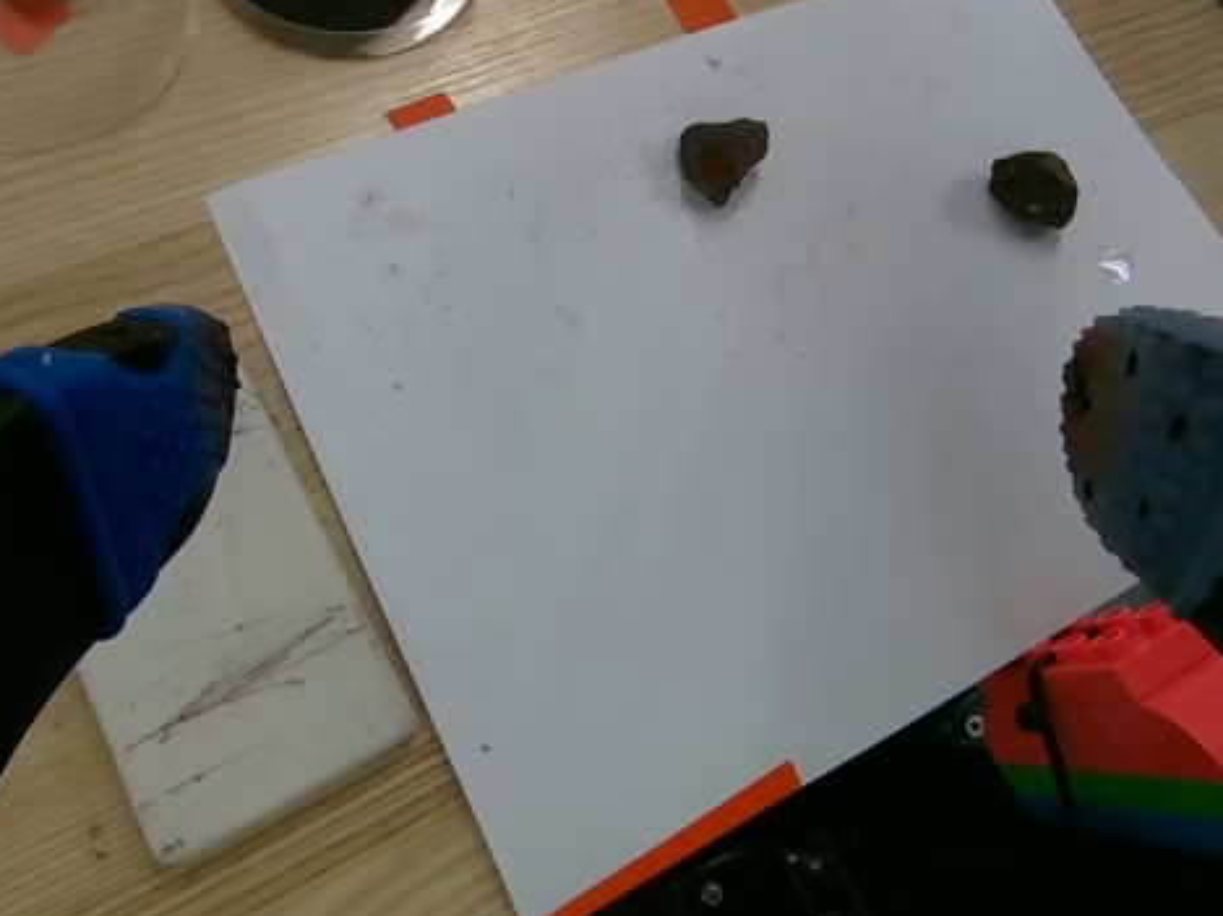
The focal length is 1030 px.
the white paper_width:
20.8 centimeters
camera depth of the white paper:
27.3 centimeters
